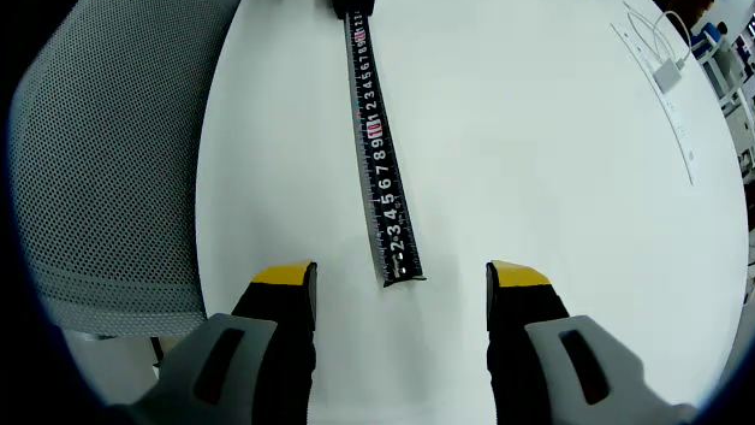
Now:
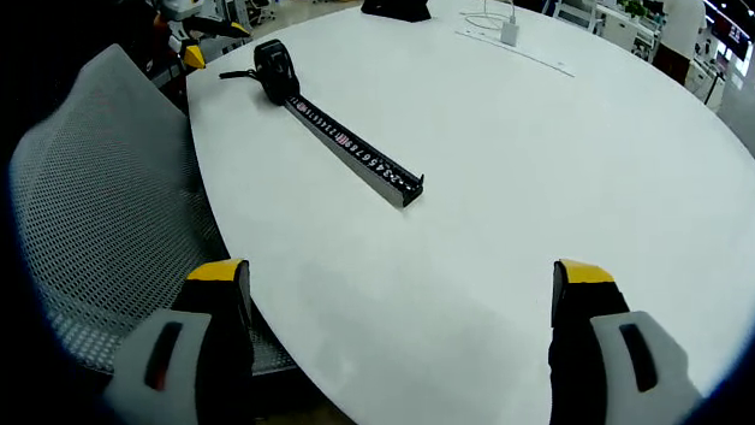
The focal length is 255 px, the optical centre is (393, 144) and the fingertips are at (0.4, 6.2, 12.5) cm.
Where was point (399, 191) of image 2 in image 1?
[387, 268]
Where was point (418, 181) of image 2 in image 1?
[420, 273]
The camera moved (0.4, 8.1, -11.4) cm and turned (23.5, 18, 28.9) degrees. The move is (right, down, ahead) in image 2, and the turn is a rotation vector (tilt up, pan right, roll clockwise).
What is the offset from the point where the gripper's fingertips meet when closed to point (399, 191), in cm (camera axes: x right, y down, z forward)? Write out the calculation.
Same point in image 1: (387, 268)
Lens distortion: small
Corrected for the turn = (387, 268) rotated by (-23.5, -18, -28.9) degrees = (409, 446)
Disparity in y = 446 − 191 = 255 px
Pixels from centre = 446 − 144 = 302 px
Depth = (focal length × move down − pixels from centre × move ahead) / disparity = (255 × 8.1 − 302 × (-11.4)) / 255 = (2065.5 − (-3442.8)) / 255 = 5508.3 / 255 = 21.6 cm
Right of the camera = (x − centre x) × depth / focal length = (399 − 393) × 21.6 / 255 = 0.5 cm
Down from the camera = (y − centre y) × depth / focal length = (191 − 144) × 21.6 / 255 = 4.0 cm
From the fingertips = (right, down, depth) − fingertips = (0.5, 4.0, 21.6) − (0.4, 6.2, 12.5) = (0.1, -2.2, 9.1) cm
Between the fingers? no
